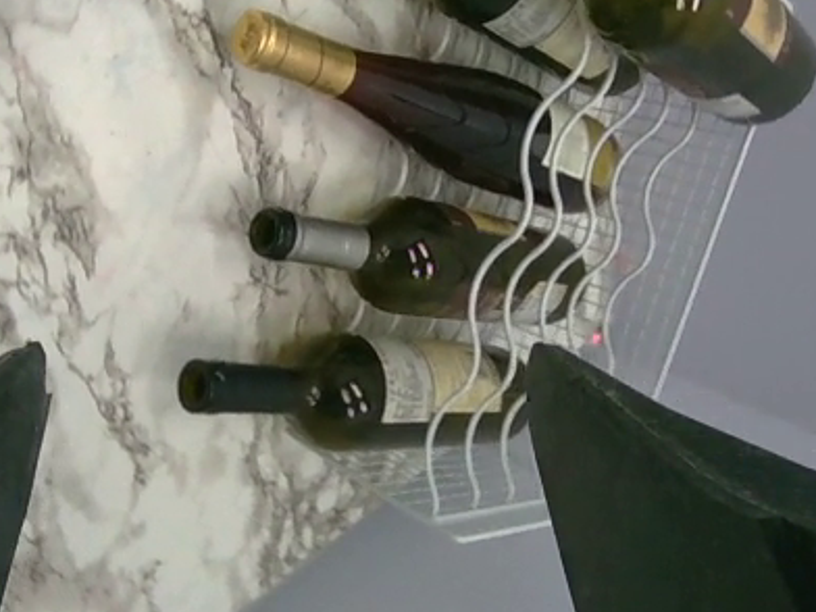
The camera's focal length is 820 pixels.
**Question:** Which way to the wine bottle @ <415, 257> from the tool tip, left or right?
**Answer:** right

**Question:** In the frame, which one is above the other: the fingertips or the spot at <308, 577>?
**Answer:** the fingertips

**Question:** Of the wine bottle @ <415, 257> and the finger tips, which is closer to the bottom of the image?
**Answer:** the finger tips

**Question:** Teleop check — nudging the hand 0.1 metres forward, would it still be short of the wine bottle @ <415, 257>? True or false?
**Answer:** true

